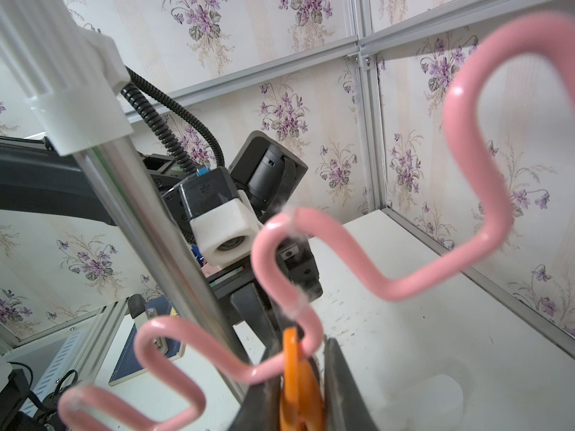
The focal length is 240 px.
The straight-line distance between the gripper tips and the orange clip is 25 mm.
